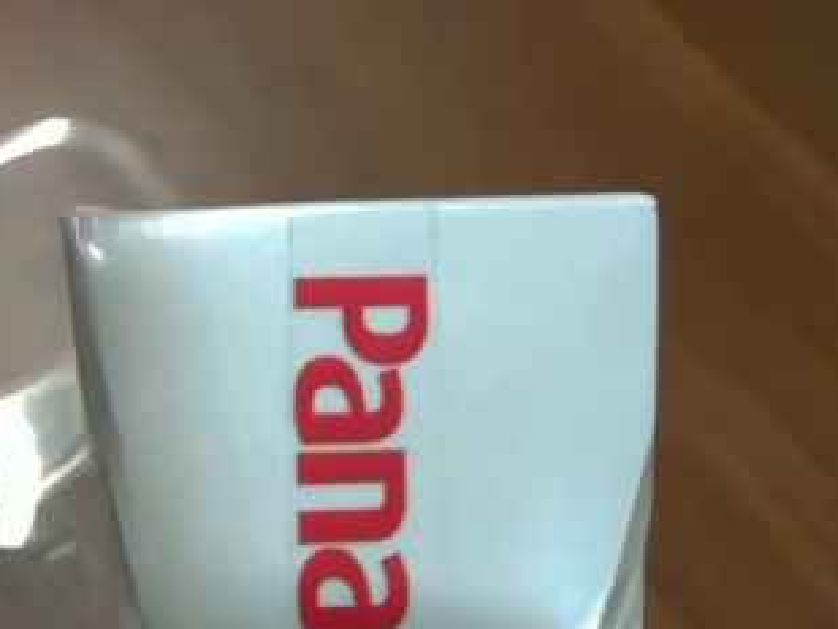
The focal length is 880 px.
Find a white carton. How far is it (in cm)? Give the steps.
Pixel: (372, 367)
Endpoints: (120, 520), (646, 520)
Span in the image = 646 - 120 = 526 px
True span: about 4.3 cm
Distance = focal length * true span / span in the image = 880 * 4.3 / 526 = 7.2 cm
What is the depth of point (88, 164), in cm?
32.5
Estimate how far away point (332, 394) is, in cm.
6.8
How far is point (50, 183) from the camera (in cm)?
31.8
